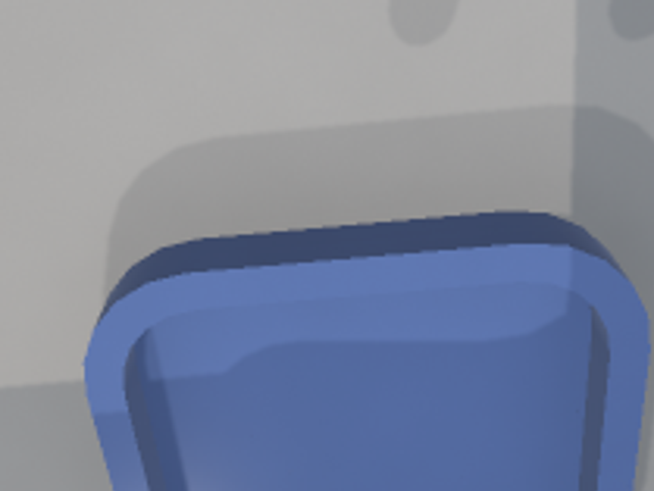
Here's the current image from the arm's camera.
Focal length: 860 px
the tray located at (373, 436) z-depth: 185 millimeters
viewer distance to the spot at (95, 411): 167 millimeters
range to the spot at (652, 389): 185 millimeters
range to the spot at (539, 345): 177 millimeters
